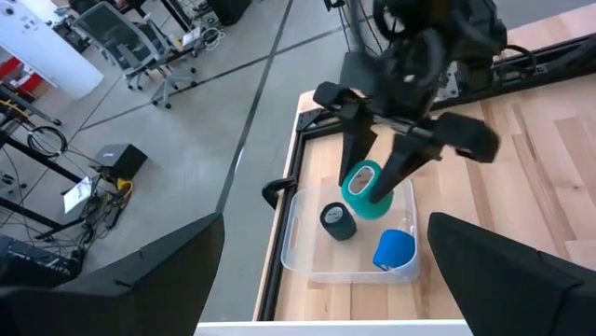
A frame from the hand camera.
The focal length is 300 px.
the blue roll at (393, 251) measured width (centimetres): 4.9
